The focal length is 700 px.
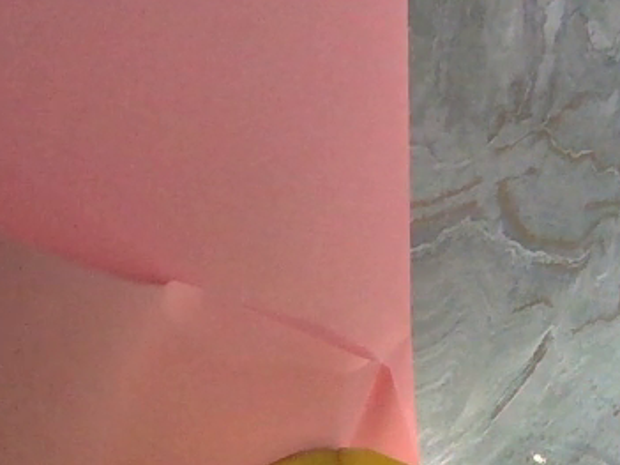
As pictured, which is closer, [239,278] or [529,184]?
[239,278]

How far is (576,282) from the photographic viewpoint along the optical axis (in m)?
0.147

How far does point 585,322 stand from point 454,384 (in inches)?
2.34

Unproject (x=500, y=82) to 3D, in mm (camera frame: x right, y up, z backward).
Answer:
(27, 21, -99)

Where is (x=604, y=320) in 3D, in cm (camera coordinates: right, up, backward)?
(7.4, -2.2, -17.1)

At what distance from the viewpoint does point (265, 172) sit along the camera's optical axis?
0.225 ft

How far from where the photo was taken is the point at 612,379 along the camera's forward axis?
0.634 ft

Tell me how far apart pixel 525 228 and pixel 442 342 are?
1.04 inches

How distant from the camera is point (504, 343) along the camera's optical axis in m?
0.128

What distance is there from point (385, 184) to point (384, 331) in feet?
0.071

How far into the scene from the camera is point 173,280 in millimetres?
64

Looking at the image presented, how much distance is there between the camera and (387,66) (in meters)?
0.078

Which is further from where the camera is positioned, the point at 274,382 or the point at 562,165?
the point at 562,165

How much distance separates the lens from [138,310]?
61 millimetres

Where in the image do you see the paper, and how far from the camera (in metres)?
(103, 246), 0.058 metres

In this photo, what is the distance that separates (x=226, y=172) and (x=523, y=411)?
4.20 inches

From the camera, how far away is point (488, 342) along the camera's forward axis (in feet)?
0.400
